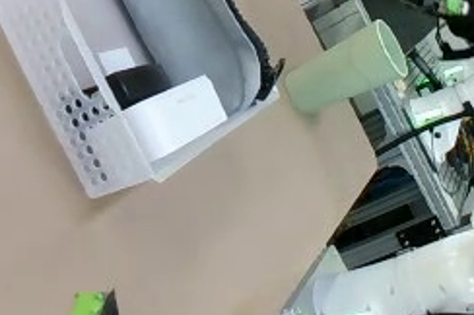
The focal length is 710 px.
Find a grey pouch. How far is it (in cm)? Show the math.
Pixel: (193, 30)
Edge pixels: (152, 57), (234, 5)
Size in pixels = sqrt((234 - 152)^2 + (57 - 5)^2) = 97 px
True size: about 9.9 cm
Depth = focal length * true size / size in pixels = 710 * 9.9 / 97 = 72.5 cm
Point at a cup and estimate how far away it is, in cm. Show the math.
Pixel: (366, 63)
Edge pixels: (331, 47), (355, 94)
Size in pixels = sqrt((355 - 331)^2 + (94 - 47)^2) = 53 px
True size: about 7.3 cm
Depth = focal length * true size / size in pixels = 710 * 7.3 / 53 = 97.8 cm
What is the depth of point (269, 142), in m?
0.874
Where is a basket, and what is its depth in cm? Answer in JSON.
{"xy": [55, 0], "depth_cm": 51.5}
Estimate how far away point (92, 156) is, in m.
0.540
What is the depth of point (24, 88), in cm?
54.4
